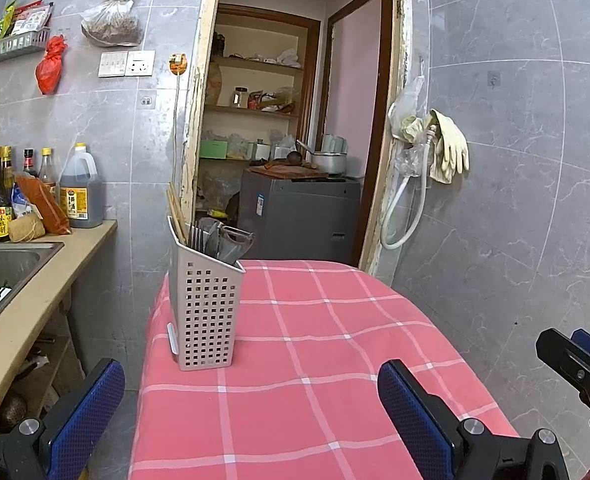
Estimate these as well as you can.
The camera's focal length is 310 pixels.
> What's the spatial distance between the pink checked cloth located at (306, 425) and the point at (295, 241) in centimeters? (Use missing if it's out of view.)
~122.0 centimeters
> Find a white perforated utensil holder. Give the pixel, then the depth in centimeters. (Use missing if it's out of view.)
(207, 313), 32.2 centimeters
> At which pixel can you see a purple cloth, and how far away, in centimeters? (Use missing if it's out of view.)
missing
